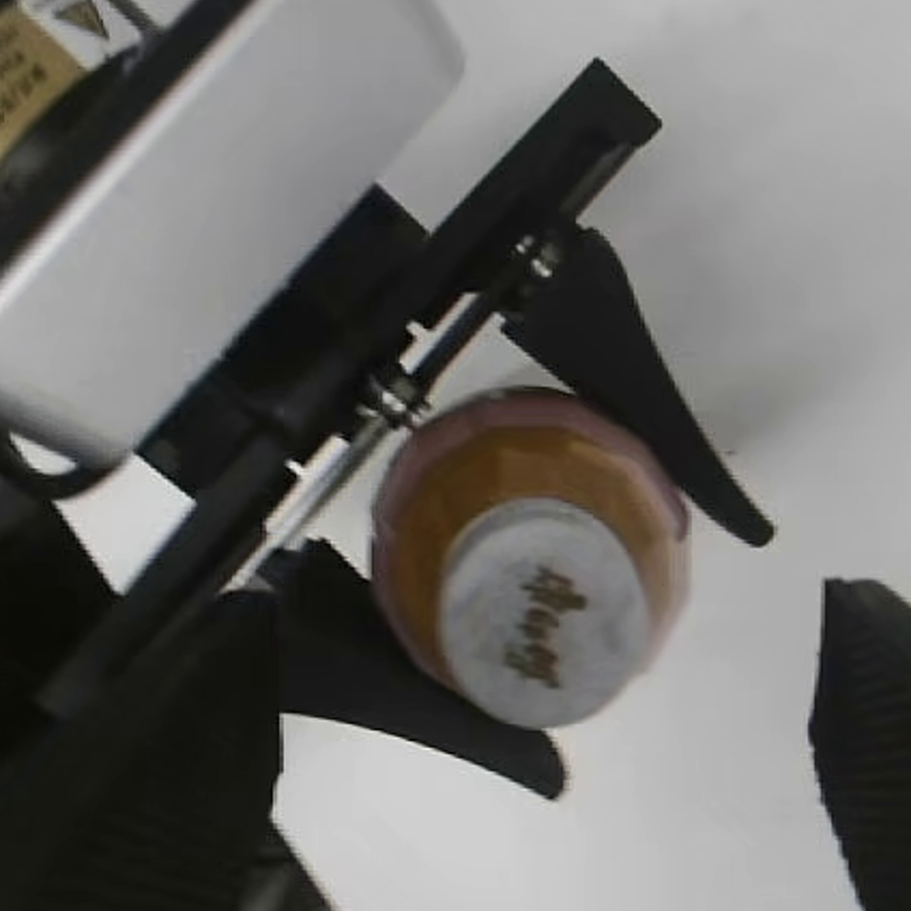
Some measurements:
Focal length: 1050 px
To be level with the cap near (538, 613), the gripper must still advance 0.022 m.
